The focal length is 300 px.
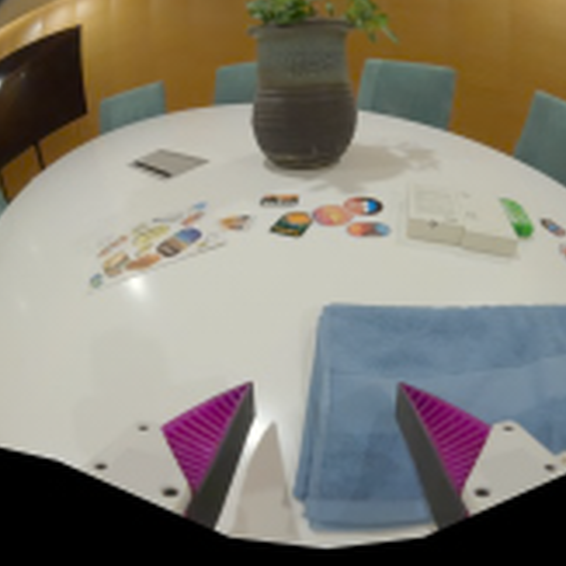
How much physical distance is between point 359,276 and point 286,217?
0.158 meters

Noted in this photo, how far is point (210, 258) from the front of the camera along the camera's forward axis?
369 mm

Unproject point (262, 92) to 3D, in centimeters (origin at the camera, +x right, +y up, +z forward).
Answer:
(-4.9, 33.6, 46.3)

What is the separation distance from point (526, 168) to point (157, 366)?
2.847ft

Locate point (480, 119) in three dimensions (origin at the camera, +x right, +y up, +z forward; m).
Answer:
(1.506, 1.293, 1.748)

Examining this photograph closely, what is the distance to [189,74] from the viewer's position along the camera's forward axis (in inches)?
101.45

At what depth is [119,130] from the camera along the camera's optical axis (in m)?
1.484

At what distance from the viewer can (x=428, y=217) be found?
0.341 meters

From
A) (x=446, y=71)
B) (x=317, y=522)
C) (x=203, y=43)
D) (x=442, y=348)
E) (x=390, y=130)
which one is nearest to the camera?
(x=317, y=522)

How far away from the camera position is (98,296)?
1.116 ft

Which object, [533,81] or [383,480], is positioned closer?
[383,480]

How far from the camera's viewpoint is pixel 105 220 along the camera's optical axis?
1.659 feet

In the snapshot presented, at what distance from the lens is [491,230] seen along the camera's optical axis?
31.1cm

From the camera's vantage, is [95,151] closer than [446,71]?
No

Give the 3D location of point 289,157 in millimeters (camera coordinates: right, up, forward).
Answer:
(8, 224, 515)

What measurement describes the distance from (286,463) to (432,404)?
116 mm

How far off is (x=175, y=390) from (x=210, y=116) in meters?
1.287

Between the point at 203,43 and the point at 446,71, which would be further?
the point at 203,43

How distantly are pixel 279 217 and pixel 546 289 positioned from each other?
37.3 cm

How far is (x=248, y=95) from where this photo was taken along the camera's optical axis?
1514 mm

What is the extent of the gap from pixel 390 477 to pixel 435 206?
33.6 centimetres

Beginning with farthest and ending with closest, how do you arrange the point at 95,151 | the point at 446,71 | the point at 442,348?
the point at 95,151 → the point at 446,71 → the point at 442,348

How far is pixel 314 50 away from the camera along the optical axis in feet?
1.269
